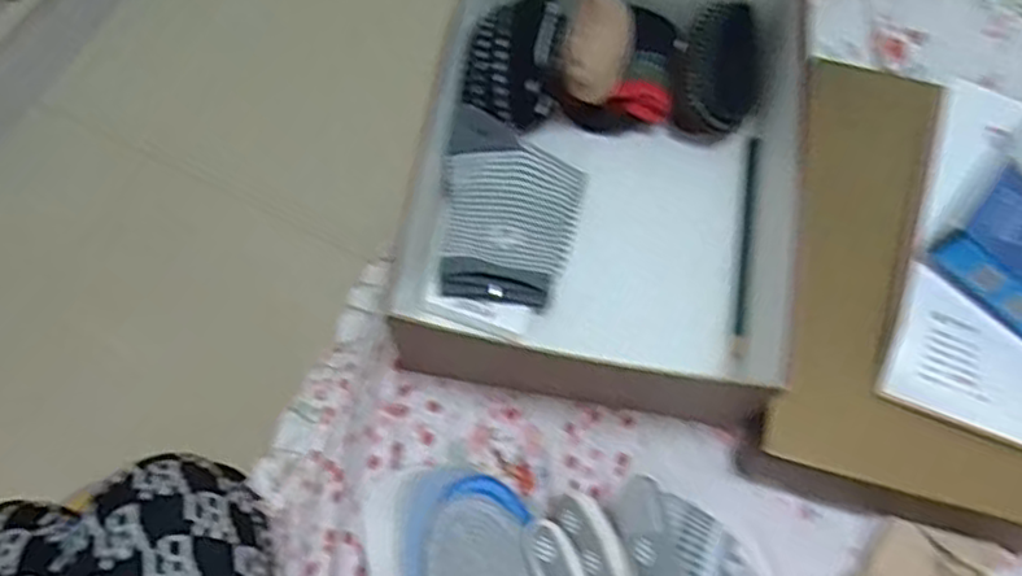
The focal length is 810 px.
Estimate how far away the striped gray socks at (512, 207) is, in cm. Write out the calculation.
Opposite edges: (471, 106), (472, 300)
True size across the line of sight ≈ 12.8 cm
Apparent size = √((472 − 471)² + (300 − 106)²) = 194 px
Depth = focal length × true size / apparent size = 810 × 12.8 / 194 = 53.4 cm
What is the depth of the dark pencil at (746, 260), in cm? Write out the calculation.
Opposite edges: (753, 136), (738, 358)
True size across the line of sight ≈ 15.0 cm
Apparent size = √((753 − 738)² + (358 − 136)²) = 223 px
Depth = focal length × true size / apparent size = 810 × 15.0 / 223 = 54.5 cm
